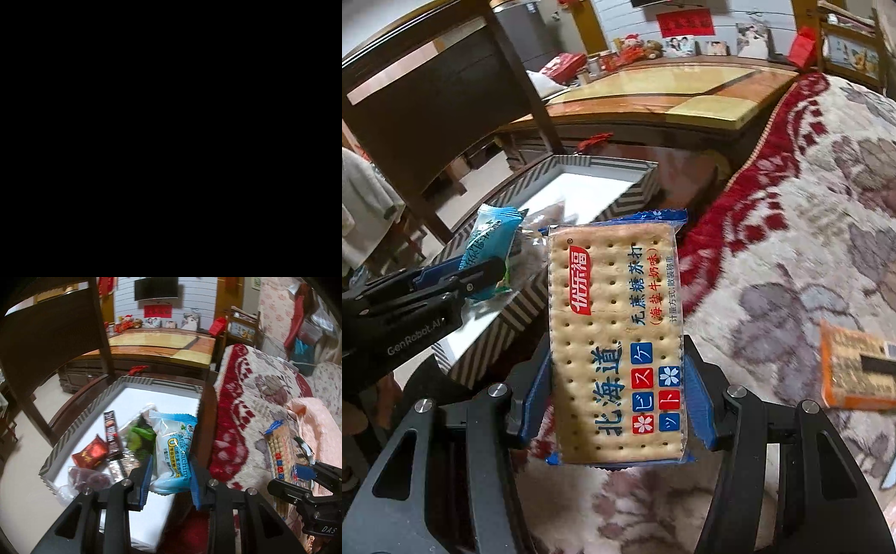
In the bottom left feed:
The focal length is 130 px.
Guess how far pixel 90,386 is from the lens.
0.372 m

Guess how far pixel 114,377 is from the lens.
0.422 m

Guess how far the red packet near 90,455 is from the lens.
0.174 m

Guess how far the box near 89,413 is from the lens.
0.250 m

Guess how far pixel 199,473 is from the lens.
0.089 m

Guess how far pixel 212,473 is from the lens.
0.211 m

